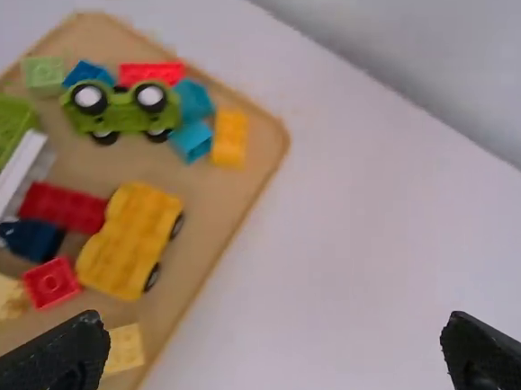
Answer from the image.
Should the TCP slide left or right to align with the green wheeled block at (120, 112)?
It's left for the green wheeled block at (120, 112).

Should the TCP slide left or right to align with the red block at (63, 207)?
It's left for the red block at (63, 207).

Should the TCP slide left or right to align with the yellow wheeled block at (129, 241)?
It's left for the yellow wheeled block at (129, 241).

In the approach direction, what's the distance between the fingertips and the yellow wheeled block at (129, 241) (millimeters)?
Roughly 177 millimeters ahead of the tips.

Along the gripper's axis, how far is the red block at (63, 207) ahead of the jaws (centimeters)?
18.7 centimeters.

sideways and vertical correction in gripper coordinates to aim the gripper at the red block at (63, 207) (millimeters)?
The in-plane displacement from the gripper axis to the red block at (63, 207) amounts to 172 millimeters to the left and 57 millimeters down.

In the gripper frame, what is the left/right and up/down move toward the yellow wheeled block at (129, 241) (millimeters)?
The gripper should go 118 millimeters to the left and 83 millimeters down.

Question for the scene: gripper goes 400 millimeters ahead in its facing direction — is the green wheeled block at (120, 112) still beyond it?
No.

